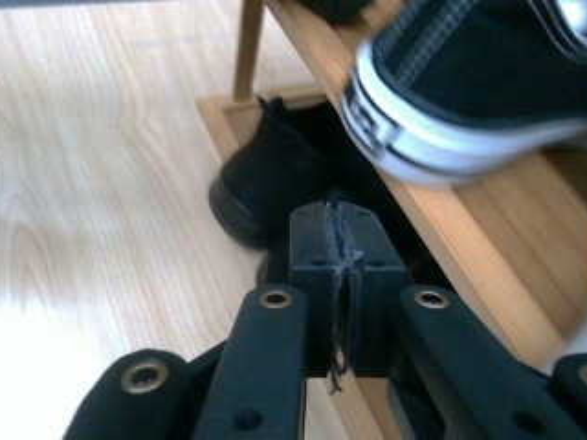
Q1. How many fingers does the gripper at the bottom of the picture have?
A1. The gripper has two fingers.

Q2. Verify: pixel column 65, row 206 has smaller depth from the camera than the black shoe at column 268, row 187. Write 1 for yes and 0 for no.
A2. 0

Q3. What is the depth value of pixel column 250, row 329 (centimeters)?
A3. 7

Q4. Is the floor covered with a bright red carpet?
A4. No, the floor is a light wood-look surface.

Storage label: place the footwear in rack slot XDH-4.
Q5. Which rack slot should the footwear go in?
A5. Slot XDH-4

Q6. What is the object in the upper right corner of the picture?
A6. It is a dark sneaker with a white sole.

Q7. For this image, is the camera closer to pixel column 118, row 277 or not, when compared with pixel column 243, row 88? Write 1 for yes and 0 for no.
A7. 1

